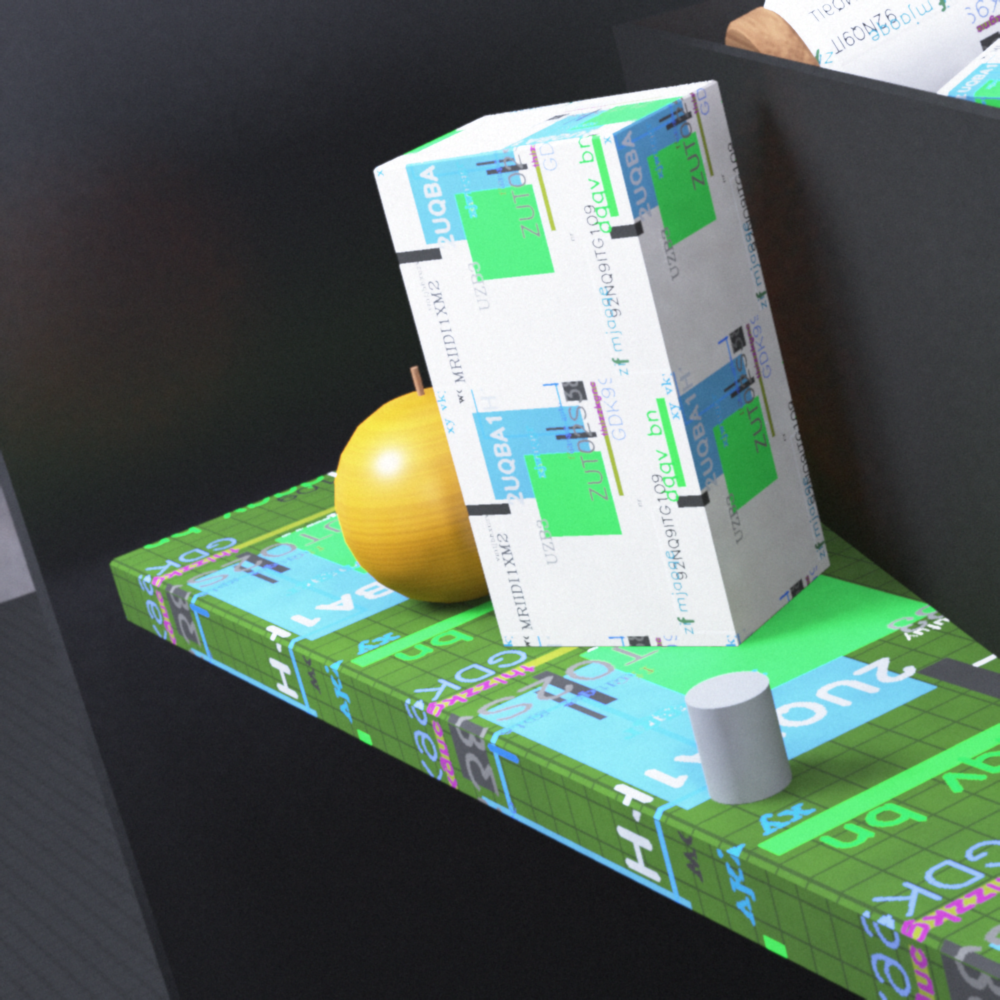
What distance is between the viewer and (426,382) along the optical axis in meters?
1.235

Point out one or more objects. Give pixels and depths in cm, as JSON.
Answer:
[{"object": "box", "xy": [608, 371], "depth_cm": 78.8}]

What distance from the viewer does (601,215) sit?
0.767 m

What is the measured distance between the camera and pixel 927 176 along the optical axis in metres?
0.673

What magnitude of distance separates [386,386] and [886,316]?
50.7cm

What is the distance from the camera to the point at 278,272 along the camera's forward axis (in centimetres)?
119.0

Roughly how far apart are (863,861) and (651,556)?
18.7cm

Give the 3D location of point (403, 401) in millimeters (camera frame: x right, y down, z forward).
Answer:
(-34, -35, 901)

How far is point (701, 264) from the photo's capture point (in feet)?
2.596

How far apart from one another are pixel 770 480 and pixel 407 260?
136 mm

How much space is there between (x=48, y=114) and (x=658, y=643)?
0.454 m

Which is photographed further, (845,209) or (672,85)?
(672,85)

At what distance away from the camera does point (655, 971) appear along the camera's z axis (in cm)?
134.6

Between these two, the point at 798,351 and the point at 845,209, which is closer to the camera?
the point at 845,209

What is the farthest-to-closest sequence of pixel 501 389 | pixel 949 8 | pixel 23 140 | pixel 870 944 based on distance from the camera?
pixel 23 140 → pixel 949 8 → pixel 501 389 → pixel 870 944

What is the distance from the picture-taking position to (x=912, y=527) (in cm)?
78.6

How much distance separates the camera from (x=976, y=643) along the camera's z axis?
29.73 inches

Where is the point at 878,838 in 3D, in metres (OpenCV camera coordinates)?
(0.097, 0.086, 0.650)
